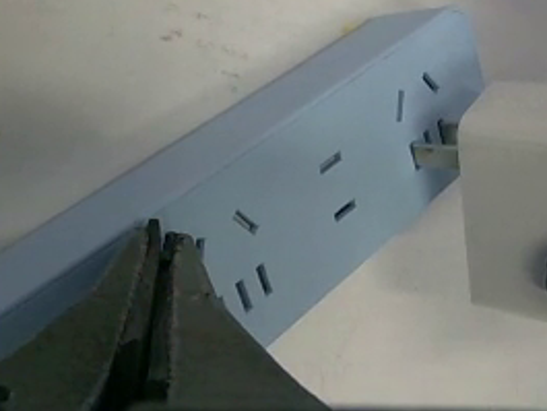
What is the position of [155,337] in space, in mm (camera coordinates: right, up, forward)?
(-14, -16, 98)

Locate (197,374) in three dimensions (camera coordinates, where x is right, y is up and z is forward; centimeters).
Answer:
(-0.8, -1.7, 8.3)

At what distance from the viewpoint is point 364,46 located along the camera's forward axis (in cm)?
20.6

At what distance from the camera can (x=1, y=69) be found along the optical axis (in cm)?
15.5

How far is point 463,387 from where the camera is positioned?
28.5 cm

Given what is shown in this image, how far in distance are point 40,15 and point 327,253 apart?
83 millimetres

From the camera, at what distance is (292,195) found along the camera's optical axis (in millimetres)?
179

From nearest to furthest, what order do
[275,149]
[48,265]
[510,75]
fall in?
[48,265] → [275,149] → [510,75]

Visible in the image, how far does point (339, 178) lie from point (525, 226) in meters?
0.045

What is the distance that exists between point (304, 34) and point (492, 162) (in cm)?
5.9

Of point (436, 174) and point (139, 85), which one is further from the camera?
point (436, 174)

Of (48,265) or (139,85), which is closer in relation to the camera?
(48,265)

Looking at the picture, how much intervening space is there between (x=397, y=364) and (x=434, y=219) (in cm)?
4.7

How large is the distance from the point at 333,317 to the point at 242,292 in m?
0.067

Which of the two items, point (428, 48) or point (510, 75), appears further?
point (510, 75)

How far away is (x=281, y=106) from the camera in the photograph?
0.605ft

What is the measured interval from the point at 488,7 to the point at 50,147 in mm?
167

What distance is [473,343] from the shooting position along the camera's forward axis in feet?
0.939

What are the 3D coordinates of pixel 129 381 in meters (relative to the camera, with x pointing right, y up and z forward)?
(-0.015, -0.018, 0.082)

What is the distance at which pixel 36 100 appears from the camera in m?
0.161

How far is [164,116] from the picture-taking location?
185mm

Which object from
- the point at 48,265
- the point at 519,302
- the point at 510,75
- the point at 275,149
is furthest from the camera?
the point at 510,75

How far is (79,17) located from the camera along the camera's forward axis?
16.6cm
